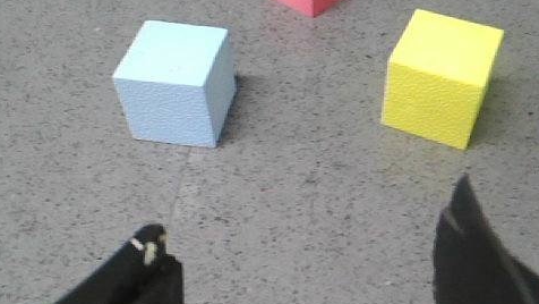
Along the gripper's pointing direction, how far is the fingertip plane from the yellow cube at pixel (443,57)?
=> around 245 mm
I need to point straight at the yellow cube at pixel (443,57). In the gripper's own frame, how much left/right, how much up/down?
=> 91 mm right, then 24 mm down
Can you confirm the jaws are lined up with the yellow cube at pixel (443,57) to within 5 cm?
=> no
